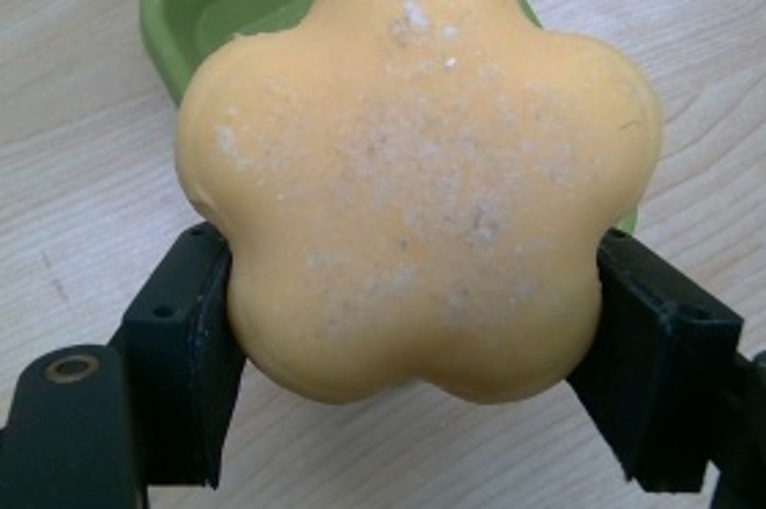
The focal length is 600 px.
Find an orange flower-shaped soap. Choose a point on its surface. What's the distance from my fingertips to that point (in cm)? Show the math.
Where the fingertips would meet: at (390, 291), depth: about 11.4 cm
Orange flower-shaped soap: at (417, 138), depth: about 7.5 cm
Ahead = object depth - fingertip depth = 7.5 - 11.4 = -3.9 cm
Right of the fingertips: about 0.0 cm
Down from the fingertips: about -2.2 cm
Straight-line distance = sqrt(ahead^2 + right^2 + down^2) = sqrt((-3.9)^2 + 0.0^2 + (-2.2)^2) = 4.5 cm
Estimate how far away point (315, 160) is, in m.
0.076
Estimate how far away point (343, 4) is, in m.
0.078
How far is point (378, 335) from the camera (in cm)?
7.7
